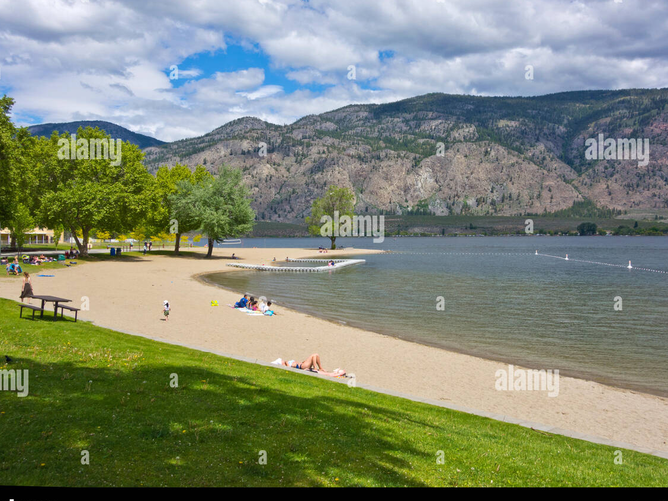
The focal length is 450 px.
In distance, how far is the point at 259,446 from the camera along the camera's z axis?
23.6 feet

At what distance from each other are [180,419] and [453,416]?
692 cm

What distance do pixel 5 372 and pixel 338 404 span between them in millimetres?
7112

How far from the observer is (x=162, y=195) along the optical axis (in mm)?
72910

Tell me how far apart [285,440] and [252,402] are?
2219 mm

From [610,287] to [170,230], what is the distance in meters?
60.9

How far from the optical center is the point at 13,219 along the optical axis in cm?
4766

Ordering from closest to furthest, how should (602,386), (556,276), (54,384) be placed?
(54,384), (602,386), (556,276)

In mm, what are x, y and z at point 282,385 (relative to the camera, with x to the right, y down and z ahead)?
(-1345, 3563, 11884)

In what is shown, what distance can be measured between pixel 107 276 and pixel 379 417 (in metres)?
42.0

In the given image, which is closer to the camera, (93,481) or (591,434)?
(93,481)

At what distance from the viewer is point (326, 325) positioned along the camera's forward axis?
2787 centimetres

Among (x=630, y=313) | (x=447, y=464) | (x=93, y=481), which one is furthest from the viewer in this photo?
(x=630, y=313)

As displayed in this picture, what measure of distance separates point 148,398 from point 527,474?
23.6 ft

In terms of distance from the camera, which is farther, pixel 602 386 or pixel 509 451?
pixel 602 386

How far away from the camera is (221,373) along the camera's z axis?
11923 mm

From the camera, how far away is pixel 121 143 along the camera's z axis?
6249cm

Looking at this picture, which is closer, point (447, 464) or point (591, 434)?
point (447, 464)

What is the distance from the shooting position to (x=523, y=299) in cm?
4113

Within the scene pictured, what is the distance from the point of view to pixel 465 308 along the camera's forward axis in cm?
3595

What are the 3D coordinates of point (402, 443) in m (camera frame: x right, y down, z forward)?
(1.27, 3.55, 8.16)

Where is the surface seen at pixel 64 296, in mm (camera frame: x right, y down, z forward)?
(-17658, 3061, 30154)

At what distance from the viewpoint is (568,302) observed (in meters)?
39.8
